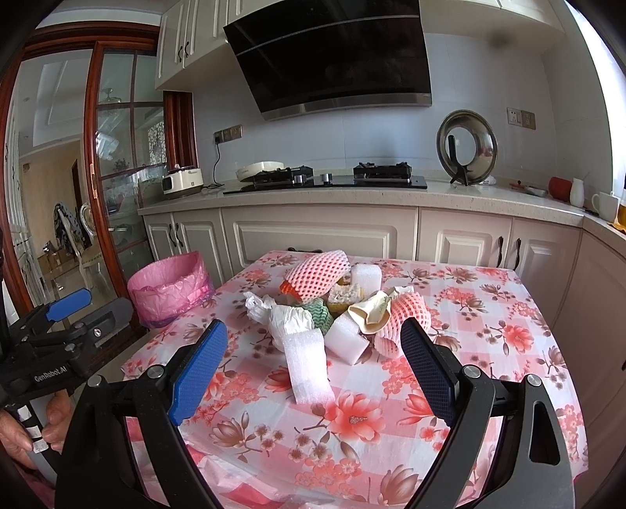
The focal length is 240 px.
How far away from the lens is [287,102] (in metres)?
1.062

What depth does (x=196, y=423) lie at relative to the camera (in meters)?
0.249

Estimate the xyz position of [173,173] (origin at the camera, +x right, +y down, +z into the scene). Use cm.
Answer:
(-88.1, -53.4, 125.6)

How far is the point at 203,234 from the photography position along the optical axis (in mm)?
1025

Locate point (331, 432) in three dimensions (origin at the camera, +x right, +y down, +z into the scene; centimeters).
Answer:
(2.0, 21.4, 24.0)

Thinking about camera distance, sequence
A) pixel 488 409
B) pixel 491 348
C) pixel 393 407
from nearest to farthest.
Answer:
pixel 488 409 < pixel 393 407 < pixel 491 348

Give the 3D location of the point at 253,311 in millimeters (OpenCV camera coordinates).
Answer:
(-111, 95, 422)

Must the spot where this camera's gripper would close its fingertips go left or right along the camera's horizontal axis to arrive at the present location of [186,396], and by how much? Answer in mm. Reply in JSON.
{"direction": "left", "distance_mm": 50}

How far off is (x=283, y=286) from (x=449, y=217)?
490mm

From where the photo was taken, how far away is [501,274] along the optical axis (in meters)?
0.529

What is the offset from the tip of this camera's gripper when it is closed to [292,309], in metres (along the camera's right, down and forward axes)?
(-0.037, 0.047, 0.260)

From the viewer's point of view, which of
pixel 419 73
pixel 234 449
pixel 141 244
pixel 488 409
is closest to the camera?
pixel 488 409

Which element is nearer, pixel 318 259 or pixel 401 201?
pixel 318 259

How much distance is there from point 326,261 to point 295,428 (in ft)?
0.922

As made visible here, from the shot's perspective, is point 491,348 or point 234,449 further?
point 491,348

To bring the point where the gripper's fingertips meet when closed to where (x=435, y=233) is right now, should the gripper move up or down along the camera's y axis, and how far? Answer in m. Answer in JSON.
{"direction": "up", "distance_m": 0.108}

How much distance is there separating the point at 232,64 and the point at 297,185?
1061mm

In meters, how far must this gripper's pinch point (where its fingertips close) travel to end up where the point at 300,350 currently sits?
0.181

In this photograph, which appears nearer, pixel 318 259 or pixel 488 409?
pixel 488 409

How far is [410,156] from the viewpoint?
1.055 m

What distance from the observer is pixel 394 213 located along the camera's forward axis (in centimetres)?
65.9

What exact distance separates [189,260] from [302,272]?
1.409 ft

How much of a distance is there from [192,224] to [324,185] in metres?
0.671

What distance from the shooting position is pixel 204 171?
1611 millimetres

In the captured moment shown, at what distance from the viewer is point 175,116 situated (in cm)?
139.7

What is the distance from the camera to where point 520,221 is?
49.6cm

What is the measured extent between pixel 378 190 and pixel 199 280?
20.65 inches
